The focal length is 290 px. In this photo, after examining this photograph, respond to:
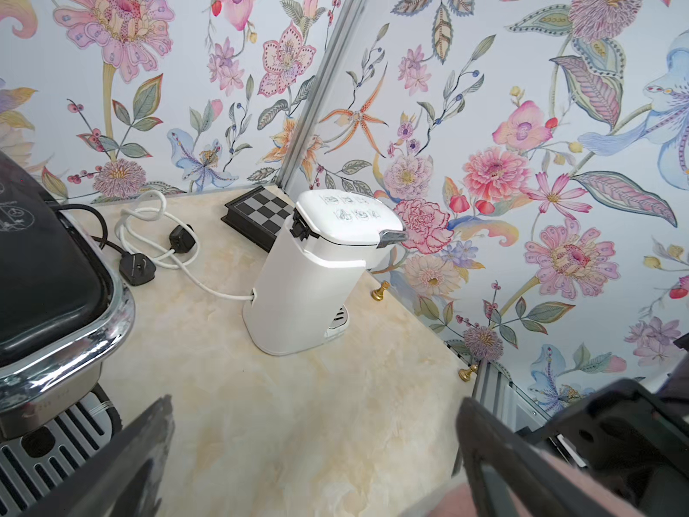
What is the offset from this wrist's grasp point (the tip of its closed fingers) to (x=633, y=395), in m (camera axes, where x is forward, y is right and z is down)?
(0.068, 0.155, 0.017)

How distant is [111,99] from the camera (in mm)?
426

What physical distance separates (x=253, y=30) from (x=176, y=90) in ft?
0.623

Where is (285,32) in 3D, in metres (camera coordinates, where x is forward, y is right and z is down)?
(0.607, -0.130, -0.459)

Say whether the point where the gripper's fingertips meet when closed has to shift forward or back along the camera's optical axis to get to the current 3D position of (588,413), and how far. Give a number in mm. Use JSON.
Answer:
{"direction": "forward", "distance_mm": 76}

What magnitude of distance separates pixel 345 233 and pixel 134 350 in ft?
1.012

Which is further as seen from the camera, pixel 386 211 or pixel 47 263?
pixel 386 211

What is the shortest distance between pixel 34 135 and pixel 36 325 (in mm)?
434

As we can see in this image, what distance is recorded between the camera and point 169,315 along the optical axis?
41.1 centimetres

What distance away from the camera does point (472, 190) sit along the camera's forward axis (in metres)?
0.686

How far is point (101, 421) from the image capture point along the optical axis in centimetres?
27.4

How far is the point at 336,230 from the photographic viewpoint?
14.01 inches

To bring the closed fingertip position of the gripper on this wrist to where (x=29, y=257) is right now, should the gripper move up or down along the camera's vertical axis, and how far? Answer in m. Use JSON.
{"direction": "up", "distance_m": 0.049}

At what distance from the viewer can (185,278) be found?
47.0 cm

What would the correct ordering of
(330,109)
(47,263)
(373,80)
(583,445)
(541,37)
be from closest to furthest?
(47,263), (583,445), (541,37), (373,80), (330,109)

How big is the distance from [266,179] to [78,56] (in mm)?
535

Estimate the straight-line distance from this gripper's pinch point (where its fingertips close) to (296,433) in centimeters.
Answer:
34.9

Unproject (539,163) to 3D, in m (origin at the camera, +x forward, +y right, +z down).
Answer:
(0.615, 0.385, -0.179)

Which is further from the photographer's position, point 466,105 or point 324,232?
point 466,105

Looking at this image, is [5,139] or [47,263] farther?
[5,139]

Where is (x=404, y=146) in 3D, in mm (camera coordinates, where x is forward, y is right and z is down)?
(731, 145, -261)

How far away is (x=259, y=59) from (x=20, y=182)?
1.816 feet

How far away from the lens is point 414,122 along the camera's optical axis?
708 mm

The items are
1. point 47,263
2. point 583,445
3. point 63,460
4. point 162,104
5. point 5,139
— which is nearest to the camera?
point 47,263

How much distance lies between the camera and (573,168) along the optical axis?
1.944 ft

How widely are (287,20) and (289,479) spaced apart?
76.3 cm

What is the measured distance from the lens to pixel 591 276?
0.624 metres
